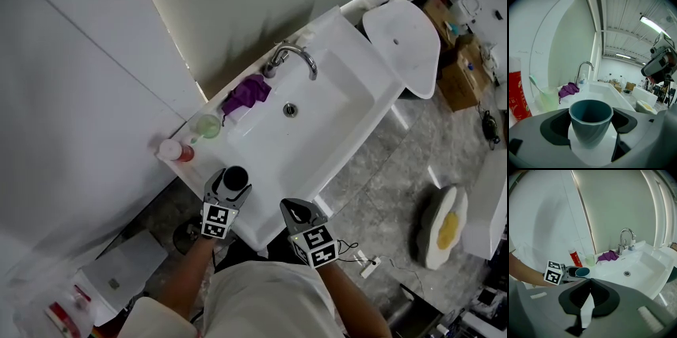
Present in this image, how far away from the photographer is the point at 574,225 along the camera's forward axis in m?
0.36

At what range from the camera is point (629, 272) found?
41.5 centimetres

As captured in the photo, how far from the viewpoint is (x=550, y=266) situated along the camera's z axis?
14.7cm

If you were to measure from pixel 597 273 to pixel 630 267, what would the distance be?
0.36m

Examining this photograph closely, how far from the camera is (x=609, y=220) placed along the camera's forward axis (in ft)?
1.61

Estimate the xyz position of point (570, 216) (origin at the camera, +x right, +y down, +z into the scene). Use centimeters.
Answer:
(-17.9, -30.5, 31.7)

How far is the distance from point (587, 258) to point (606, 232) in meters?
0.39

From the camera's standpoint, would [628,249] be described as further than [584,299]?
Yes

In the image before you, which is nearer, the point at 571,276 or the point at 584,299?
the point at 584,299

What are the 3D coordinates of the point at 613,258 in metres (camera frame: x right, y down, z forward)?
(0.178, 0.042, 0.422)

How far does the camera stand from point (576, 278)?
0.644 ft

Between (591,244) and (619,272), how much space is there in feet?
1.27

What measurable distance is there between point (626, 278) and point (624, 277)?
2.5cm

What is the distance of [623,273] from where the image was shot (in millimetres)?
432

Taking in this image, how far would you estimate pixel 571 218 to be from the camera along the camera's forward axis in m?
0.33

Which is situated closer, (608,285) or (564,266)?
(608,285)

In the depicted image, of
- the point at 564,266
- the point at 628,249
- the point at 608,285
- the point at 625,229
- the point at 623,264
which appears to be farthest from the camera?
the point at 628,249

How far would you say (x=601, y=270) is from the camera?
43.4cm

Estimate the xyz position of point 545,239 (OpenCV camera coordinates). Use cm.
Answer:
(-47.9, -15.1, 36.2)

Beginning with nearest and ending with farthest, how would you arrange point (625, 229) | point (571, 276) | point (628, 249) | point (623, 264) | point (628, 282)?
point (571, 276)
point (625, 229)
point (628, 282)
point (623, 264)
point (628, 249)

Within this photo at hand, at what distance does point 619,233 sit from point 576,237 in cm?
51.4

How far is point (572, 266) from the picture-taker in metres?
0.28

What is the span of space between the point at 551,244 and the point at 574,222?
0.31 meters
